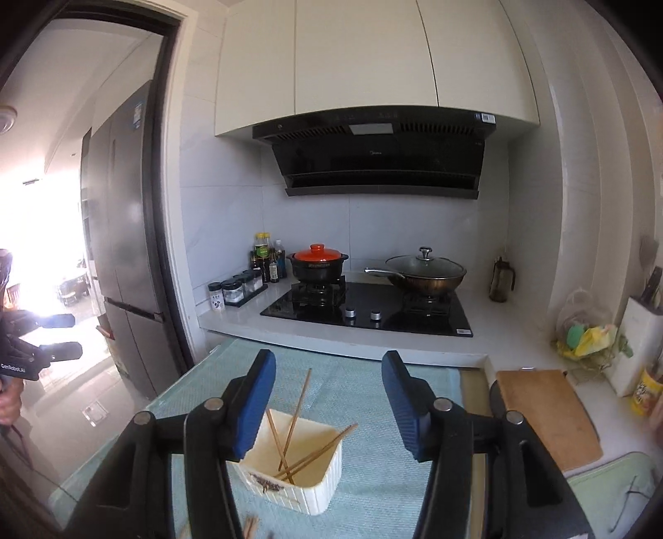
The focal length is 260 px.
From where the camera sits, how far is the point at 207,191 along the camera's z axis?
2.933 feet

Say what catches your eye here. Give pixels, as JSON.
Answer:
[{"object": "cream utensil holder", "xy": [307, 481]}]

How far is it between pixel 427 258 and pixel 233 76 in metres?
1.103

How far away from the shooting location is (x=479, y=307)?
0.901 m

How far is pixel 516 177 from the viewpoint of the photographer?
79.5 cm

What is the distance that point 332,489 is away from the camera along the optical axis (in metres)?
0.330

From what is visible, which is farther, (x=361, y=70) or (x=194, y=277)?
(x=194, y=277)

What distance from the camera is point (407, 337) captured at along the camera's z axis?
74.2 cm

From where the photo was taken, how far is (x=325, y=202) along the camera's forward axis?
1.200m

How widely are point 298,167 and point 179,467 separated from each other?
3.718 feet

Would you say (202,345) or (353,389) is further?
(202,345)

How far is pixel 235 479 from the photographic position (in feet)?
1.193

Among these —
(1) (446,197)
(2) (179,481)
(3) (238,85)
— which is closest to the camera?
(2) (179,481)

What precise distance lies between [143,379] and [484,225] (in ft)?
7.038

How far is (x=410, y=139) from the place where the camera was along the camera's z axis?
816 millimetres

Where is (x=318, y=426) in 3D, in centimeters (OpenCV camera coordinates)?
(-1.4, 22.8, 37.2)

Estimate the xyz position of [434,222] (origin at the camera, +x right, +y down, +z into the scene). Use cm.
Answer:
(48.9, -29.6, 107.4)

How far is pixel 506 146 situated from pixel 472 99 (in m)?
0.461
